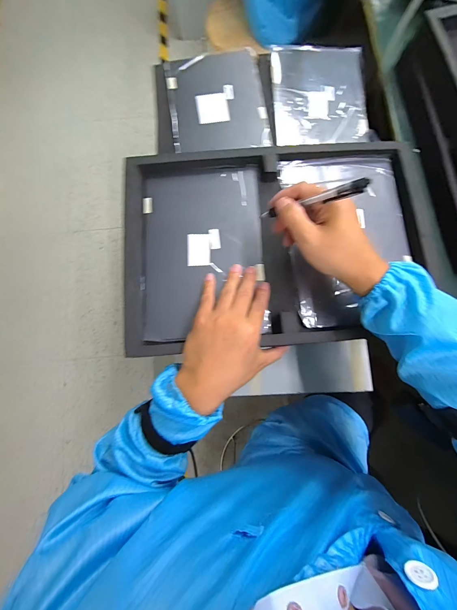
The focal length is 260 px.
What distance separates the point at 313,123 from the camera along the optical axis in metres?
0.48

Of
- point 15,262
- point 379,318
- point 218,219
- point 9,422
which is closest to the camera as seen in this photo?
point 379,318

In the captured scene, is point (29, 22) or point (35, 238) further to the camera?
point (29, 22)

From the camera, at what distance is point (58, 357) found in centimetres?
108.4

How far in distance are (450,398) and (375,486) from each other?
260 mm

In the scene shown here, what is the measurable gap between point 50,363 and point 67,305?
0.805 feet

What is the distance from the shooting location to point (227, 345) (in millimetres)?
301

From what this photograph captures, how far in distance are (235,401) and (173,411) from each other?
0.83m

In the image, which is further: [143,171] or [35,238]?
[35,238]

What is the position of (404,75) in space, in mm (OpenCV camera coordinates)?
(326, -425, 487)

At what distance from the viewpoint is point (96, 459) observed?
0.35 metres

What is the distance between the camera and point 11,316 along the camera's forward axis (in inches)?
42.73

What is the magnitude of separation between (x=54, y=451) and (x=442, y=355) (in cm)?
128.2

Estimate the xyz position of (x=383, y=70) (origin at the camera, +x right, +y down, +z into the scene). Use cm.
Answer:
(29.1, -44.0, 49.4)

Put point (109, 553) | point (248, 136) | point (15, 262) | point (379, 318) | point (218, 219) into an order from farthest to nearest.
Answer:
point (15, 262) → point (248, 136) → point (218, 219) → point (379, 318) → point (109, 553)

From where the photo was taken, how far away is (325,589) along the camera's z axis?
0.19m

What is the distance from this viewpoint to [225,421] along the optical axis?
3.477 feet

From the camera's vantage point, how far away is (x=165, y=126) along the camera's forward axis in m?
0.48

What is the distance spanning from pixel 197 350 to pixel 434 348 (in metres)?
0.24

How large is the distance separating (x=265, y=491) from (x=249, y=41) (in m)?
1.20

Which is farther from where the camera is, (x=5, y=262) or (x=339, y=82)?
(x=5, y=262)

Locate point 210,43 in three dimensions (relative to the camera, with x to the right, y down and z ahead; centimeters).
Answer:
(-5.8, -86.3, 86.9)

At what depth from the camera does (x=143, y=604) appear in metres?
0.19
